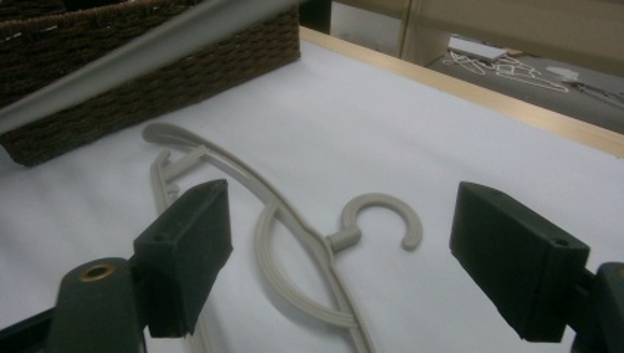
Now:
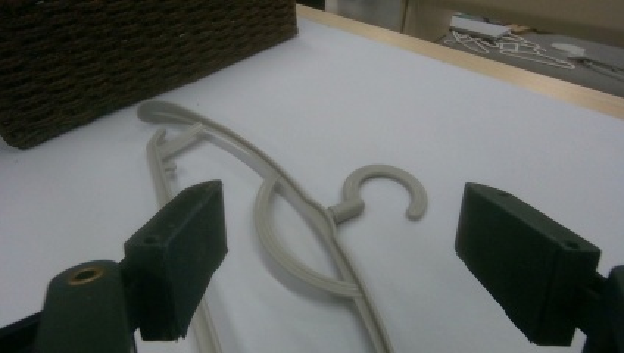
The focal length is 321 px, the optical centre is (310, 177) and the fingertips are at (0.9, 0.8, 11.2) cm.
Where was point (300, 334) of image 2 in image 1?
out of view
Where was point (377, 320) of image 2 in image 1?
[372, 352]
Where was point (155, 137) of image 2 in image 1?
[159, 158]
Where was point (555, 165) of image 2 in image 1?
[546, 198]
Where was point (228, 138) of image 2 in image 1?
[230, 162]
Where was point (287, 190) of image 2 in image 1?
[287, 217]
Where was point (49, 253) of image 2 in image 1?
[50, 270]
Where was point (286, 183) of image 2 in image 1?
[286, 209]
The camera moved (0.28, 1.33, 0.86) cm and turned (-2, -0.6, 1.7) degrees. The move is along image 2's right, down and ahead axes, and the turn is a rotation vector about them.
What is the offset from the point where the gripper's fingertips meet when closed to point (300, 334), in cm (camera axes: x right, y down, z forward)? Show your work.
Match in image 1: out of view, so can't triangulate
Depth: about 18.1 cm
Right of the camera = (x - centre x) * depth / focal length = (300 - 310) * 18.1 / 321 = -0.6 cm
Down from the camera = (y - centre y) * depth / focal length = (334 - 177) * 18.1 / 321 = 8.9 cm
From the fingertips = (right, down, depth) - fingertips = (-0.6, 8.9, 18.1) - (0.9, 0.8, 11.2) = (-1.5, 8.1, 6.9) cm
Between the fingers? no
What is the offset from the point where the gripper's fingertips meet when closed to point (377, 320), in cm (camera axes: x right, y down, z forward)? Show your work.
Match in image 1: (372, 352)
Lens distortion: small
With the camera's turn undone = (372, 352) rotated by (2, 0.6, -1.7) degrees = (379, 336)
Parallax in y = 336 - 320 = 16 px
Pixels from centre = 336 - 177 = 159 px
Depth = (focal length * move down - pixels from centre * move ahead) / parallax = (321 * 1.33 - 159 * 0.86) / 16 = (426.93 - 136.74) / 16 = 290.19 / 16 = 18.1 cm
Right of the camera = (x - centre x) * depth / focal length = (377 - 310) * 18.1 / 321 = 3.8 cm
Down from the camera = (y - centre y) * depth / focal length = (320 - 177) * 18.1 / 321 = 8.1 cm
From the fingertips = (right, down, depth) - fingertips = (3.8, 8.1, 18.1) - (0.9, 0.8, 11.2) = (2.9, 7.3, 6.9) cm
Between the fingers? no
